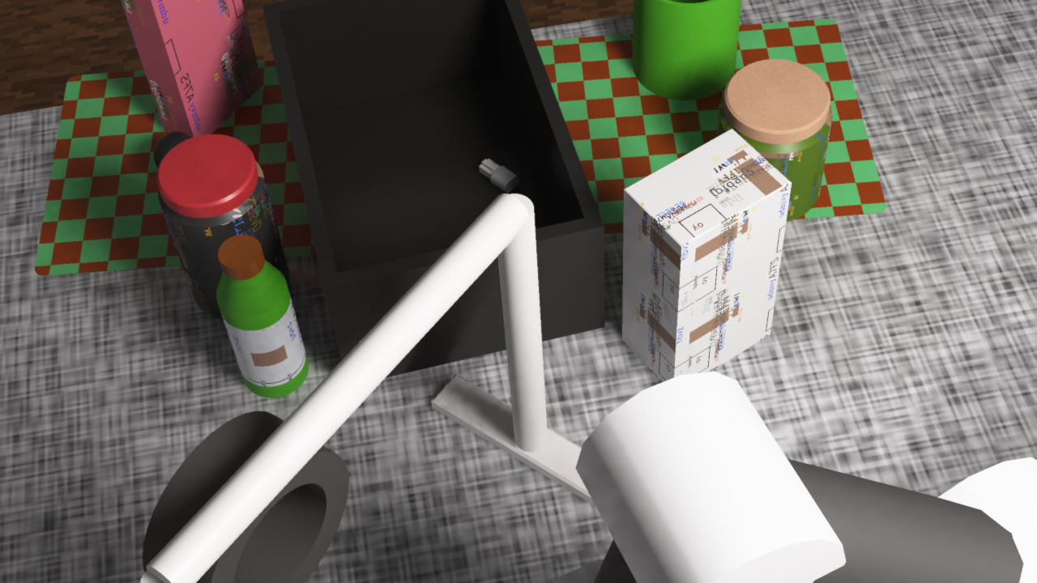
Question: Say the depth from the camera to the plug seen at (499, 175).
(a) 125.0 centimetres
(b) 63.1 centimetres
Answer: a

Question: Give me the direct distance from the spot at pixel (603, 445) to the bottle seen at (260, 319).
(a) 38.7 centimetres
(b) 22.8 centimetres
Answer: a

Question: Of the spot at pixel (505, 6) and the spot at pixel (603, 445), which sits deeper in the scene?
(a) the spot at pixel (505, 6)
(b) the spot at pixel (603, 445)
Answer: a

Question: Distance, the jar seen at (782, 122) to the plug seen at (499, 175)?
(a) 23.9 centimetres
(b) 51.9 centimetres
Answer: a

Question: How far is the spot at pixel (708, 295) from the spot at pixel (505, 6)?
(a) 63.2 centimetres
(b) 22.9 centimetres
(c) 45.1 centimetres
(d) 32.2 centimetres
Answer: d

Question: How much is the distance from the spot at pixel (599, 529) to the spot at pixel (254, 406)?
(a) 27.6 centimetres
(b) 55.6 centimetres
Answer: a

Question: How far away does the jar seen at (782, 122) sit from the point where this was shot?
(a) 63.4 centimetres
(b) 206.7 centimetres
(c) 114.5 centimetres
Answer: c

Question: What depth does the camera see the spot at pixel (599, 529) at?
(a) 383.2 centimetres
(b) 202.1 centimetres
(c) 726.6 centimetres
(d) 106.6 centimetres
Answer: d

